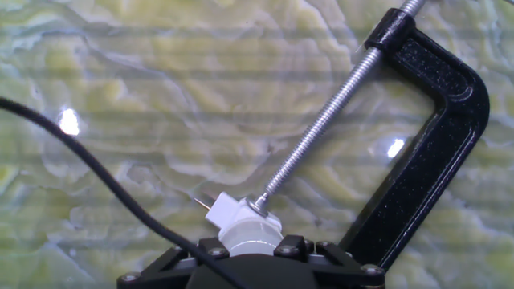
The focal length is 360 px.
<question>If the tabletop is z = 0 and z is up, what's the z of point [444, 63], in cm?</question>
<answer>Around 1.6 centimeters.</answer>
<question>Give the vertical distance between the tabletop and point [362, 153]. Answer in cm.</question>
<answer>Around 0.0 centimeters.</answer>
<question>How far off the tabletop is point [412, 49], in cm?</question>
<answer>Around 1.9 centimeters.</answer>
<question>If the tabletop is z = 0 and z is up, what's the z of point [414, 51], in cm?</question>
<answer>Around 1.8 centimeters.</answer>
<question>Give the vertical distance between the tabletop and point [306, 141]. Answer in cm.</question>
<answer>Around 2.1 centimeters.</answer>
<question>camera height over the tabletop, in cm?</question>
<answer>Around 34.3 centimeters.</answer>
